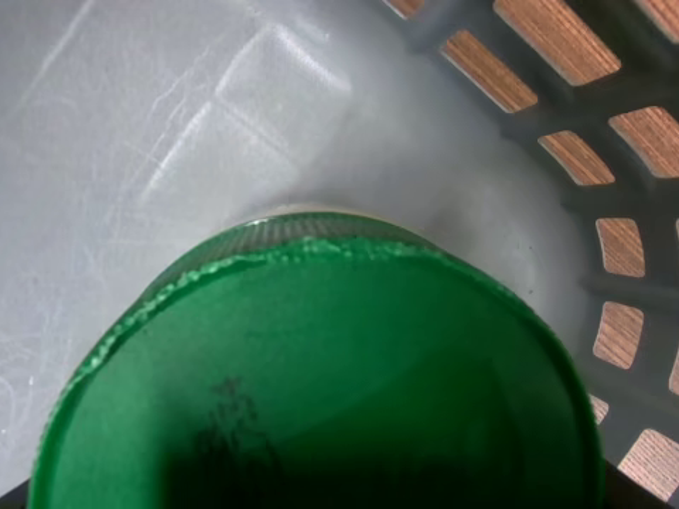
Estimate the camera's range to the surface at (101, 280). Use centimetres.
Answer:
12.7 centimetres
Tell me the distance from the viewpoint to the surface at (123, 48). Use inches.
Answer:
4.7 inches
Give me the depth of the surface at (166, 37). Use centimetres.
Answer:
12.2 centimetres
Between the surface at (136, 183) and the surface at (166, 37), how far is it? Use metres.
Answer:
0.040 metres
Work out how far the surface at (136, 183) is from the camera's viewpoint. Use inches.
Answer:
4.9 inches
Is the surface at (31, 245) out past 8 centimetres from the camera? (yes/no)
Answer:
yes
